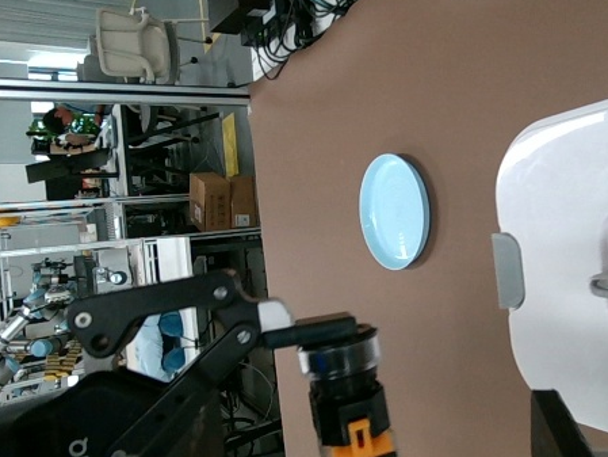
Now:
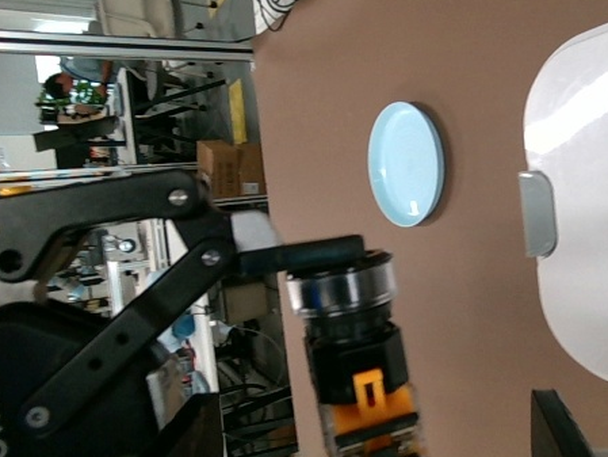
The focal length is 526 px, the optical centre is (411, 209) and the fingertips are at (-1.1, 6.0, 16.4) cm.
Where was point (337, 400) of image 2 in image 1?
[335, 443]
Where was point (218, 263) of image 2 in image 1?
[249, 341]
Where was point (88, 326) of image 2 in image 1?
[153, 389]
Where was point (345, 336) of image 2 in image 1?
[342, 393]
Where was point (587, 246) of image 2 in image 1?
[548, 300]
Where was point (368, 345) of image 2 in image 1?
[359, 400]
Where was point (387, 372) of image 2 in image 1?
[373, 420]
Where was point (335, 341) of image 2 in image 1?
[334, 397]
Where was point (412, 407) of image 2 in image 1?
[392, 448]
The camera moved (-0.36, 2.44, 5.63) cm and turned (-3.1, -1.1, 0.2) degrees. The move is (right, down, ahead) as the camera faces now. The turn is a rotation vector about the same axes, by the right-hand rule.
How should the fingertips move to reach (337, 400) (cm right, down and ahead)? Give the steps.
Same point in image 1: (335, 443)
Lens distortion: small, but the shift is too small to rely on once the turn is undone
Depth ≈ 15.5 cm
Right of the camera = (x - centre x) * depth / focal length = (337 - 411) * 15.5 / 526 = -2.2 cm
Down from the camera = (y - centre y) * depth / focal length = (400 - 209) * 15.5 / 526 = 5.6 cm
From the fingertips = (right, down, depth) - fingertips = (-2.2, 5.6, 15.5) - (-1.1, 6.0, 16.4) = (-1.1, -0.4, -0.9) cm
Between the fingers? yes
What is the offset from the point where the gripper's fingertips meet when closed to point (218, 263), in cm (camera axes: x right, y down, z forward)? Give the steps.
Same point in image 1: (249, 341)
Lens distortion: small
Without the rotation = (249, 341) rotated by (3.1, 1.1, -0.2) degrees = (262, 311)
Shift in y = 311 - 263 = 48 px
Pixels from centre = 311 - 209 = 102 px
Depth = (focal length * move down - pixels from centre * move ahead) / shift = (526 * 2.44 - 102 * 5.63) / 48 = (1283.44 - 574.26) / 48 = 709.18 / 48 = 14.8 cm
Right of the camera = (x - centre x) * depth / focal length = (218 - 411) * 14.8 / 526 = -5.4 cm
Down from the camera = (y - centre y) * depth / focal length = (263 - 209) * 14.8 / 526 = 1.5 cm
From the fingertips = (right, down, depth) - fingertips = (-5.4, 1.5, 14.8) - (-1.1, 6.0, 16.4) = (-4.3, -4.5, -1.6) cm
Between the fingers? no
